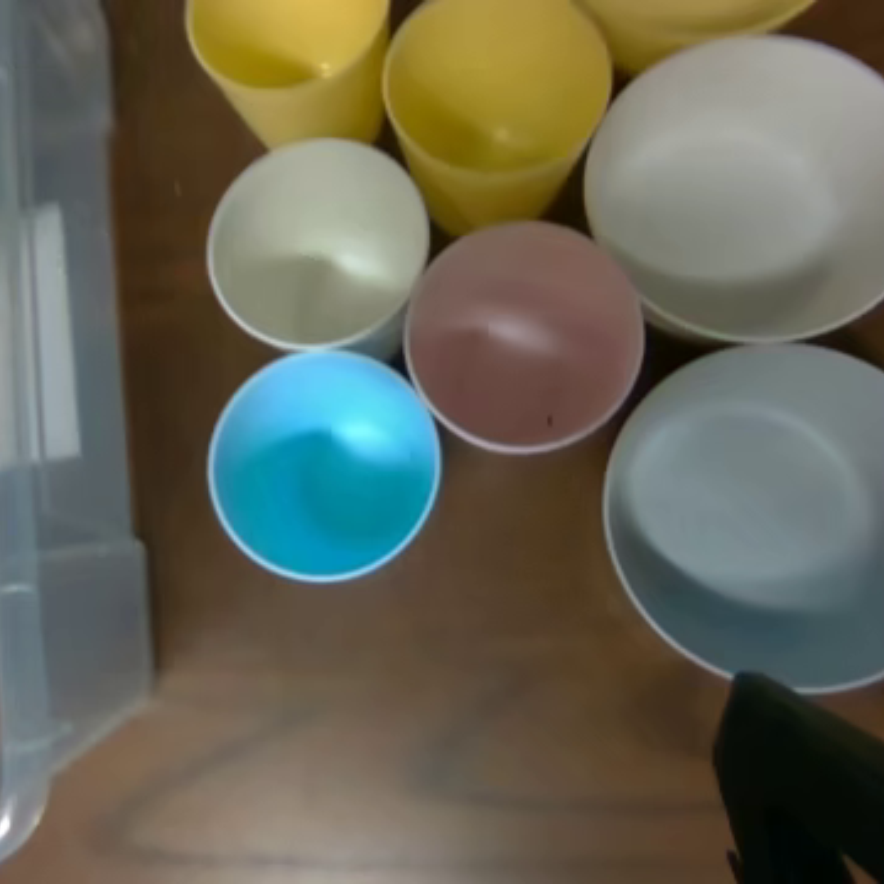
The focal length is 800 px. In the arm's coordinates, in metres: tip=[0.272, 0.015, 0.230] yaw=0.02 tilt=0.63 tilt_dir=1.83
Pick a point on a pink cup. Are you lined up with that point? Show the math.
Pink cup: pixel (524, 315)
Where the gripper would land, going straight down: (425, 627)
Error right in the image ≈ 0.044 m
Error up in the image ≈ 0.125 m
Image right, in the arm's axes = (cos(yaw), sin(yaw)) = (cos(0.02), sin(0.02)) = (1.000, 0.020)
Image up, in the arm's axes = (-sin(yaw), cos(yaw)) = (-0.020, 1.000)
Move = error right * image right + error up * image up = 0.044 * (1.000, 0.020) + 0.125 * (-0.020, 1.000) = (0.041, 0.126) m
Goal = tip + move = (0.272, 0.015) + (0.041, 0.126) = (0.313, 0.141) m
Distance to move = sqrt(0.041^2 + 0.126^2) = 0.133 m
Lined up (within 0.02 m)? 0.133 >= 0.02, so no
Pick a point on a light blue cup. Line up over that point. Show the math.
Light blue cup: pixel (322, 467)
Where the gripper would land, going straight down: (425, 627)
Error right in the image ≈ -0.042 m
Error up in the image ≈ 0.067 m
Image right, in the arm's axes = (cos(yaw), sin(yaw)) = (cos(0.02), sin(0.02)) = (1.000, 0.020)
Image up, in the arm's axes = (-sin(yaw), cos(yaw)) = (-0.020, 1.000)
Move = error right * image right + error up * image up = -0.042 * (1.000, 0.020) + 0.067 * (-0.020, 1.000) = (-0.043, 0.066) m
Goal = tip + move = (0.272, 0.015) + (-0.043, 0.066) = (0.229, 0.081) m
Distance to move = sqrt((-0.043)^2 + 0.066^2) = 0.079 m
Lined up before the move (within 0.02 m)? 0.079 >= 0.02, so no
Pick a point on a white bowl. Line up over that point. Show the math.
White bowl: pixel (791, 507)
Where the gripper would land, going straight down: (425, 627)
Error right in the image ≈ 0.143 m
Error up in the image ≈ 0.048 m
Image right, in the arm's axes = (cos(yaw), sin(yaw)) = (cos(0.02), sin(0.02)) = (1.000, 0.020)
Image up, in the arm's axes = (-sin(yaw), cos(yaw)) = (-0.020, 1.000)
Move = error right * image right + error up * image up = 0.143 * (1.000, 0.020) + 0.048 * (-0.020, 1.000) = (0.142, 0.051) m
Goal = tip + move = (0.272, 0.015) + (0.142, 0.051) = (0.414, 0.066) m
Distance to move = sqrt(0.142^2 + 0.051^2) = 0.151 m
Lined up before the move (within 0.02 m)? 0.151 >= 0.02, so no
